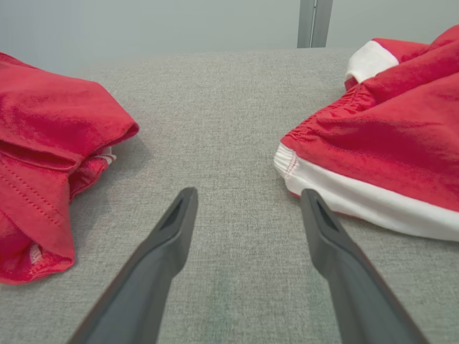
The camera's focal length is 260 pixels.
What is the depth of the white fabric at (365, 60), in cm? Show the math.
True span ≈ 3.2 cm
Edges: (347, 70), (387, 50)
Apparent span = sqrt((387 - 347)^2 + (70 - 50)^2) = 45 px
Distance = focal length * true span / apparent span = 260 * 3.2 / 45 = 18.5 cm
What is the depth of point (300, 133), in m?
0.151
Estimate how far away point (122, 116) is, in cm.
18.0
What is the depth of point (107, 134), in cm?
16.5
